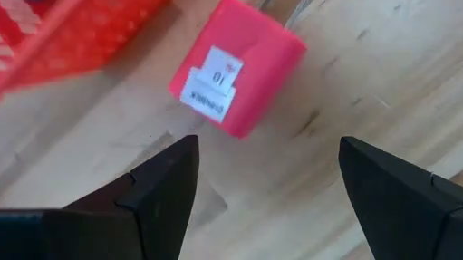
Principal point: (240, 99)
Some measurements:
What are the coordinates, in centimetres, of the white label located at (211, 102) in a camera-centered frame with axes x right, y down, z forward? -0.9, 0.1, 9.0
